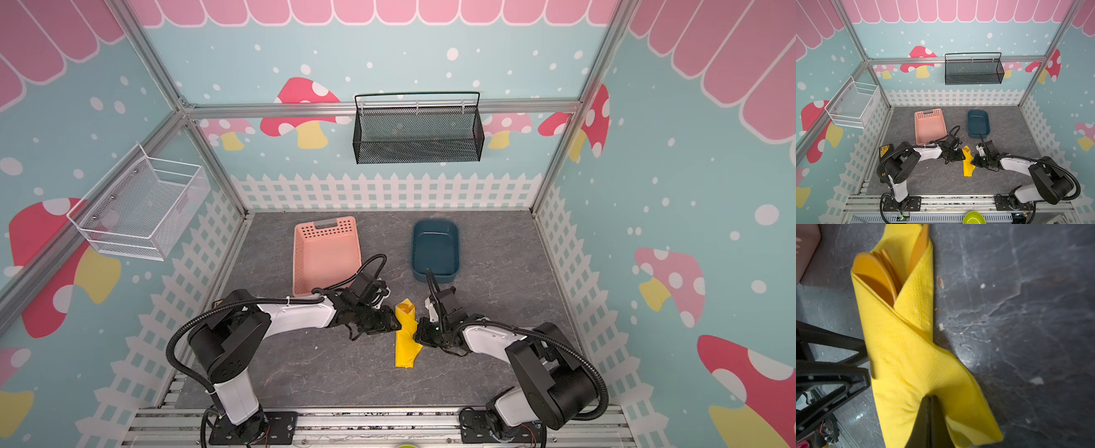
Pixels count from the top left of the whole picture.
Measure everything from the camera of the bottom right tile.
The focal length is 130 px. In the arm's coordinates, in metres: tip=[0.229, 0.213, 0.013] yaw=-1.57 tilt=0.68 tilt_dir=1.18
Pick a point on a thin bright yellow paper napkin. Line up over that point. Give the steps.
Thin bright yellow paper napkin: at (905, 351)
Where the gripper would land: (933, 401)
Offset right in the image ≈ -0.012 m
Offset up in the image ≈ 0.040 m
Image right, in the arm's axes = (cos(yaw), sin(yaw)) = (cos(-1.57), sin(-1.57)) = (0.001, -1.000)
Image up, in the arm's axes = (-sin(yaw), cos(yaw)) = (1.000, 0.001)
Move = offset right · image right + offset up · image up = -0.012 · (0.001, -1.000) + 0.040 · (1.000, 0.001) = (0.040, 0.012) m
New position = tip + move = (0.229, 0.213) + (0.040, 0.012) = (0.269, 0.225) m
Distance to move = √(0.040² + 0.012²) = 0.042 m
Lined up already (within 0.02 m)? 0.042 ≥ 0.02, so no
